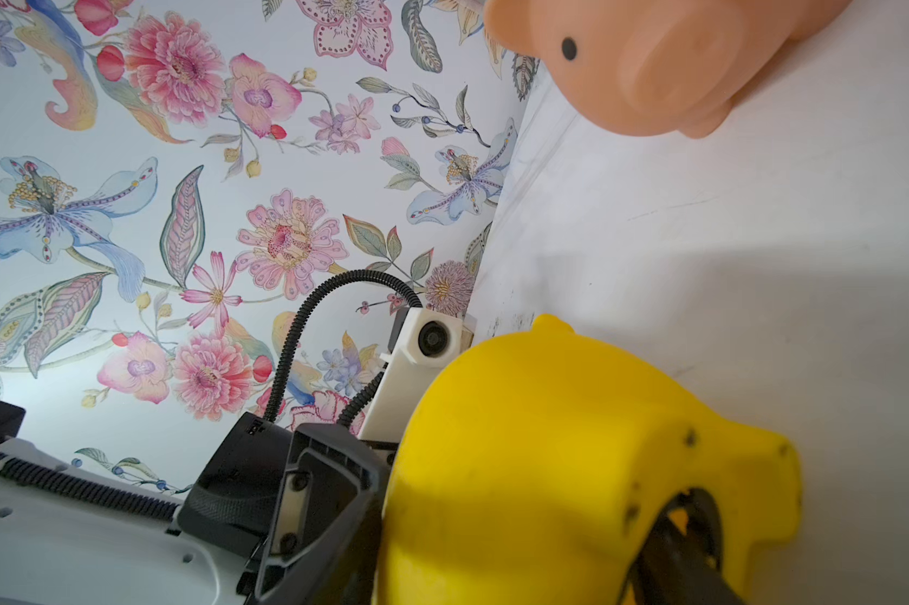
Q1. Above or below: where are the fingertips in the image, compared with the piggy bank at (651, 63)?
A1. below

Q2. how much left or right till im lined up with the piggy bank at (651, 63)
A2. 4.7 cm to the right

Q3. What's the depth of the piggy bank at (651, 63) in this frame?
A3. 11.6 cm

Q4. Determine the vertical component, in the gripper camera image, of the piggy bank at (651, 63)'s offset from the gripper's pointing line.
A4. 10.1 cm up

